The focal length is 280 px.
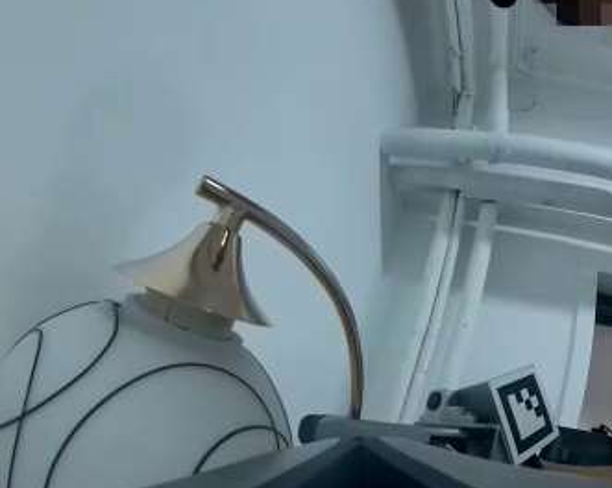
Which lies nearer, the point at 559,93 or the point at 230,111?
the point at 230,111

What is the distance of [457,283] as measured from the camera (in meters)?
1.154

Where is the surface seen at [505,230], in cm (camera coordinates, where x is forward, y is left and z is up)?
(131.0, -108.4, 10.7)

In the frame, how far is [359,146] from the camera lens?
1097 mm

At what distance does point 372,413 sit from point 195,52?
146.9 cm

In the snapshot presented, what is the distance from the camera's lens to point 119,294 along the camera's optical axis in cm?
43.3

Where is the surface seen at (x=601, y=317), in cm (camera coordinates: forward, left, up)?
(95.6, -154.7, -33.0)

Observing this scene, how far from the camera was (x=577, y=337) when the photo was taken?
908mm

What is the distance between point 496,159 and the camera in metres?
1.019

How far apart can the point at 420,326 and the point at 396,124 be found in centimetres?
104.1

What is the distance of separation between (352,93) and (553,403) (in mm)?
1584

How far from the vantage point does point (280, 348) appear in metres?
0.825

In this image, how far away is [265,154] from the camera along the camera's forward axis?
27.15 inches

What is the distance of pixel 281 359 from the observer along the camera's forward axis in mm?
836

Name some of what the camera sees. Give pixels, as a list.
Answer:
- white globe (115,414)

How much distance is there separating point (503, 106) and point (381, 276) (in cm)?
108.7
